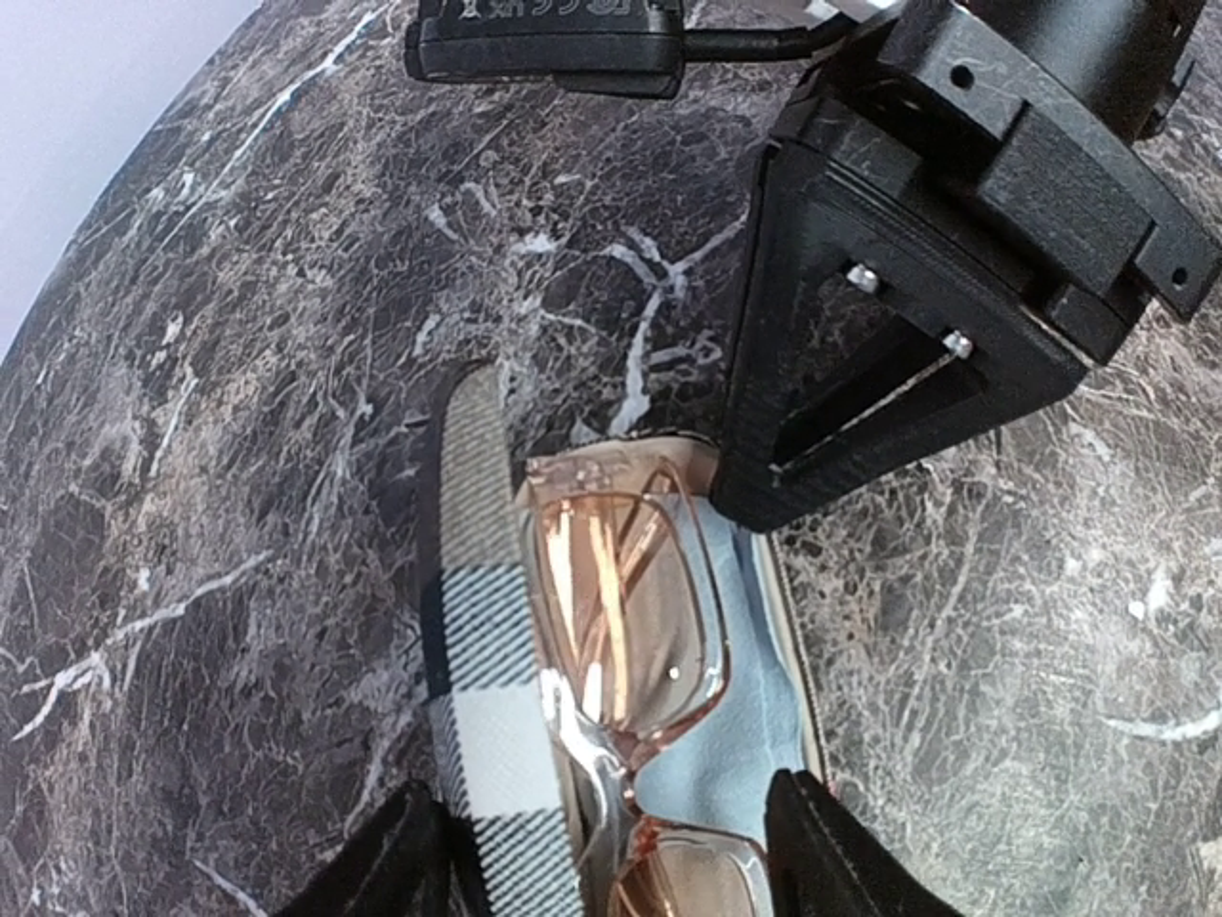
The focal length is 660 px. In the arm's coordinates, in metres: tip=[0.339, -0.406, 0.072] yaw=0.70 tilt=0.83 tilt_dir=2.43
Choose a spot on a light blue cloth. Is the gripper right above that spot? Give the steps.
Light blue cloth: pixel (711, 782)
Where the gripper would land: (610, 808)
Gap right in the image ≈ 0.015 m
Gap up in the image ≈ 0.001 m
Image right, in the arm's axes = (cos(yaw), sin(yaw)) = (cos(0.70), sin(0.70)) = (0.765, 0.644)
Image up, in the arm's axes = (-sin(yaw), cos(yaw)) = (-0.644, 0.765)
Move = gap right * image right + gap up * image up = 0.015 * (0.765, 0.644) + 0.001 * (-0.644, 0.765) = (0.011, 0.010) m
New position = tip + move = (0.339, -0.406) + (0.011, 0.010) = (0.350, -0.396) m
Length of the move = sqrt(0.011^2 + 0.010^2) = 0.015 m
Lined up (within 0.02 m)? 0.015 < 0.02, so yes
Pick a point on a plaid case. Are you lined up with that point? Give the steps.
Plaid case: pixel (485, 711)
Where the gripper would land: (610, 808)
Gap right in the image ≈ -0.012 m
Gap up in the image ≈ 0.015 m
Image right, in the arm's axes = (cos(yaw), sin(yaw)) = (cos(0.70), sin(0.70)) = (0.765, 0.644)
Image up, in the arm's axes = (-sin(yaw), cos(yaw)) = (-0.644, 0.765)
Move = gap right * image right + gap up * image up = -0.012 * (0.765, 0.644) + 0.015 * (-0.644, 0.765) = (-0.019, 0.004) m
New position = tip + move = (0.339, -0.406) + (-0.019, 0.004) = (0.320, -0.402) m
Length of the move = sqrt((-0.019)^2 + 0.004^2) = 0.019 m
Lined up (within 0.02 m)? 0.019 < 0.02, so yes
